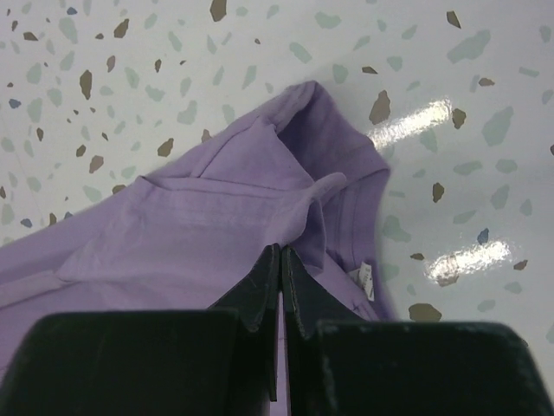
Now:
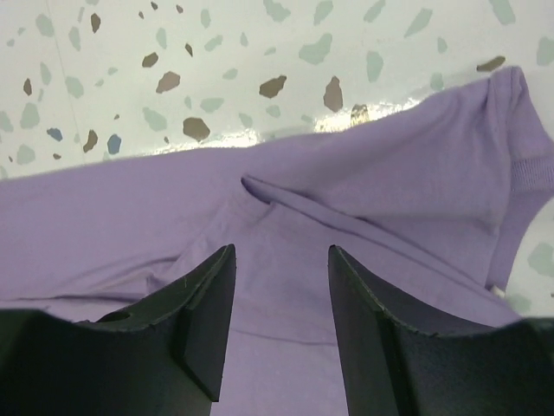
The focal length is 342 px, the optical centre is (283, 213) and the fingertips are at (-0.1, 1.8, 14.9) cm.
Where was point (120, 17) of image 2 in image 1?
[55, 126]
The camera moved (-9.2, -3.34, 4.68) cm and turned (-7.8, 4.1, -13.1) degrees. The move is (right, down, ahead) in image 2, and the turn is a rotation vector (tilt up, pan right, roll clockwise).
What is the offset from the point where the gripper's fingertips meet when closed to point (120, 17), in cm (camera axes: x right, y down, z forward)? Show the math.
Match in image 1: (55, 126)
Lens distortion: small
Corrected for the turn = (55, 126) rotated by (7.8, -4.1, 13.1) degrees = (38, 9)
Disparity in x = 38 − 120 = -82 px
Pixels from centre = 38 − 283 = -245 px
Depth = (focal length × move right − pixels from centre × move ahead) / disparity = (342 × (-9.2) − (-245) × 4.68) / (-82) = (-3146.4 − (-1146.6)) / (-82) = -1999.8 / (-82) = 24.4 cm
Right of the camera ≈ -11.8 cm
Down from the camera ≈ -14.2 cm
From the fingertips = (right, down, depth) − fingertips = (-11.8, -14.2, 24.4) − (-0.1, 1.8, 14.9) = (-11.7, -16.0, 9.5) cm
If I closed now, would that point be between the fingertips? no
